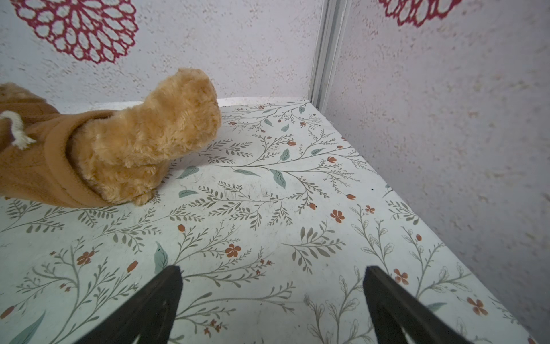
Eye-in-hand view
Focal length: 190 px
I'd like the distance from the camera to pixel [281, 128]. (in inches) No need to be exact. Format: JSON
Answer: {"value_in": 15}
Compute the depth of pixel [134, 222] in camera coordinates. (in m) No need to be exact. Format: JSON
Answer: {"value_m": 0.21}
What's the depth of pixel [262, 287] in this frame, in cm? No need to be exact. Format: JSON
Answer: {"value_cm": 17}
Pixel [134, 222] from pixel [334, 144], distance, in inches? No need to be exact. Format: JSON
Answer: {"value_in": 12}
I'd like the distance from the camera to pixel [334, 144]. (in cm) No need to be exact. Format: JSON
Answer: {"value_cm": 35}
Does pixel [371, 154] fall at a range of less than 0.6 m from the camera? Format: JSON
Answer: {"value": true}
